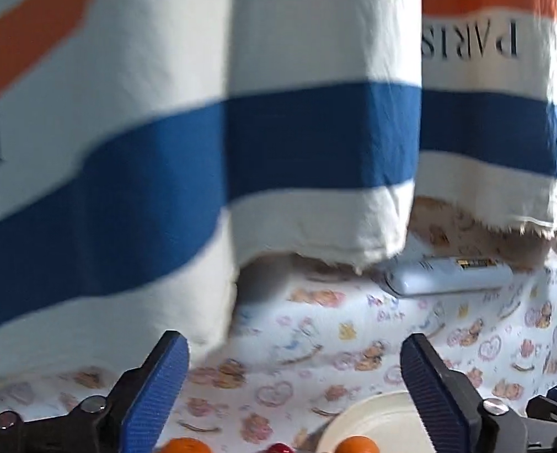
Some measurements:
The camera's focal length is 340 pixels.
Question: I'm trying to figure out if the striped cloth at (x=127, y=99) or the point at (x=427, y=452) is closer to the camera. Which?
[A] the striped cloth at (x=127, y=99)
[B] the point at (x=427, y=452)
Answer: [A]

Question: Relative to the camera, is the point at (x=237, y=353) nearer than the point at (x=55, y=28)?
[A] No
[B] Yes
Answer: [A]

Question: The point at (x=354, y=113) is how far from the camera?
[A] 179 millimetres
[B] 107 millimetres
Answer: [A]

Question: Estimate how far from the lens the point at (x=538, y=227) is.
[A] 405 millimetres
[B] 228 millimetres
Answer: [B]

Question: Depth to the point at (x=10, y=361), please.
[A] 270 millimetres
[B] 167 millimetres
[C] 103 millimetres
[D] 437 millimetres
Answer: [B]

